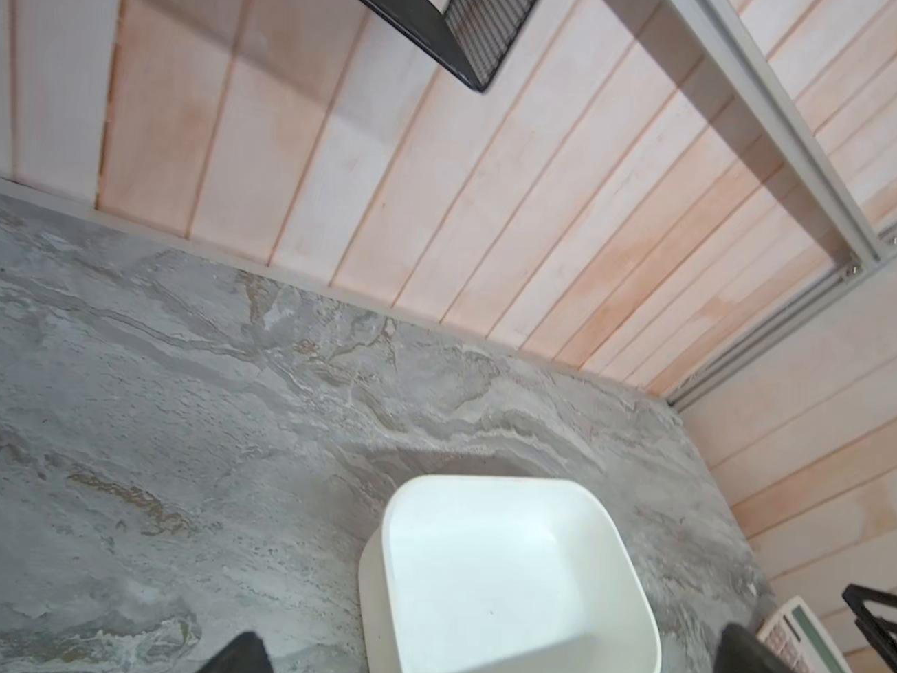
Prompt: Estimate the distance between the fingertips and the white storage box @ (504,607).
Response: ~30.6 centimeters

